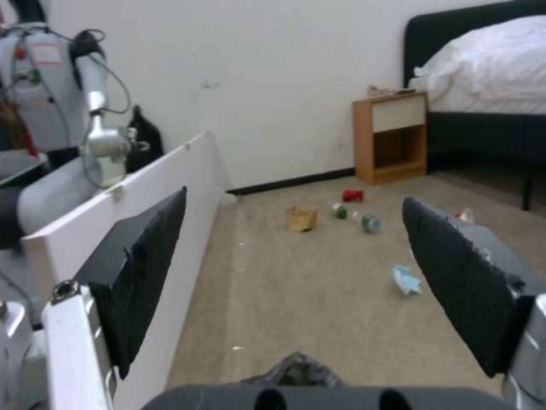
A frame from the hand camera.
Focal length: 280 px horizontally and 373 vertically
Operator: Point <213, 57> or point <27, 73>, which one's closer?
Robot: point <27, 73>
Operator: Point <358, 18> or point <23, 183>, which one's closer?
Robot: point <23, 183>
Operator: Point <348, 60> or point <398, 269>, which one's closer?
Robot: point <398, 269>
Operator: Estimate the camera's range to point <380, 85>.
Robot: around 208 cm
